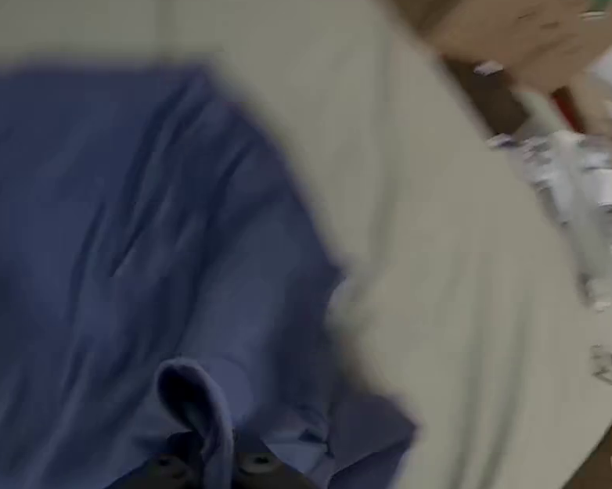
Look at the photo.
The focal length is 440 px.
### Order point x=274, y=115 and point x=84, y=275 by distance to the camera: which is closest?
Point x=84, y=275

### how far away is point x=560, y=248 from the camera in this shot
Report lengths in inches. Roughly is fine.
23 in

### Camera-wise, point x=183, y=229 or point x=275, y=84, which is closer?
Point x=183, y=229

### Say how far point x=474, y=462 is from point x=275, y=84. Report lengths in inches. Roughly is fine.
15 in

### Tell me how far into the scene point x=483, y=476 sits, measured from the camera. Report lengths in inches. Roughly is fine.
14 in

### How far away does point x=474, y=462 sit from the point where this was shot? Report lengths in inches. Roughly is fine.
14 in

